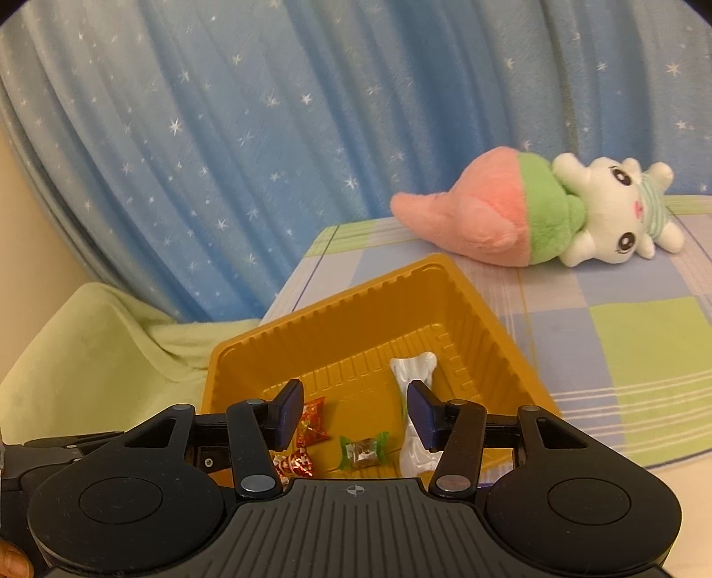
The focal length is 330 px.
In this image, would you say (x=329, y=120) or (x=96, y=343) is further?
(x=96, y=343)

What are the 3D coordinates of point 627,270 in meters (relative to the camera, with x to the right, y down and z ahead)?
(0.319, -0.043, 0.293)

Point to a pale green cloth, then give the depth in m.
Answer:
(89, 347), 0.822 m

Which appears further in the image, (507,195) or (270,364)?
(270,364)

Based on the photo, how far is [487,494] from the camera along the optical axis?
0.174ft

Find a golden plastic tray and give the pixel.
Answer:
(249, 356)

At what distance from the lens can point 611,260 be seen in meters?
0.297

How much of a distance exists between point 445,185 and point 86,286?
3.815 feet

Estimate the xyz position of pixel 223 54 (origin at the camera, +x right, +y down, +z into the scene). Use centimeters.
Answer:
(-24.4, -46.9, 44.9)

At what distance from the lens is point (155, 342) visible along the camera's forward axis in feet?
3.274

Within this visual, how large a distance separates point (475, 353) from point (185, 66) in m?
0.720

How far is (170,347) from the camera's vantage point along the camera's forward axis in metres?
0.981

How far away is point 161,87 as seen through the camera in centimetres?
49.3

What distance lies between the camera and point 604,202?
26.8 centimetres

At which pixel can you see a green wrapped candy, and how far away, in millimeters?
(363, 451), 256 millimeters

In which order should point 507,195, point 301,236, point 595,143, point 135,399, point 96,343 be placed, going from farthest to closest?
1. point 135,399
2. point 96,343
3. point 301,236
4. point 595,143
5. point 507,195

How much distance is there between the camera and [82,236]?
86.4 cm

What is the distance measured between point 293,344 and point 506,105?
0.452 metres

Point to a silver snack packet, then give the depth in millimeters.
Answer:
[414,454], 233 millimeters

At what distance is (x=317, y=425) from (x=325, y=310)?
0.113 meters

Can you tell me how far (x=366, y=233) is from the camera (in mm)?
566
